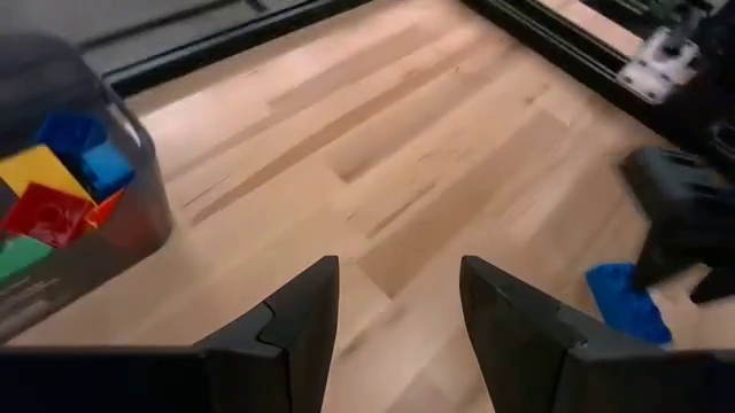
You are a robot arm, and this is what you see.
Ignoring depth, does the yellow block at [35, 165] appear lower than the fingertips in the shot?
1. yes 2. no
2

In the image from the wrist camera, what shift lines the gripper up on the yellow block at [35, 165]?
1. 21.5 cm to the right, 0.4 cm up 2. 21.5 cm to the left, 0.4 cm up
2

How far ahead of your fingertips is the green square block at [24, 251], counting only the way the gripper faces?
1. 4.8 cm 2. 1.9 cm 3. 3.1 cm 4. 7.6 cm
4

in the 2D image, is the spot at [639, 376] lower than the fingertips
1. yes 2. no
1

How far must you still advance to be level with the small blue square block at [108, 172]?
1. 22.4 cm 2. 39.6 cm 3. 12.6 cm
3

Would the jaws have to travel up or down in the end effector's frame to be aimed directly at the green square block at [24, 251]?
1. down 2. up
1

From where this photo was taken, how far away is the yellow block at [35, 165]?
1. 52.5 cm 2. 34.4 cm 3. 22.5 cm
3

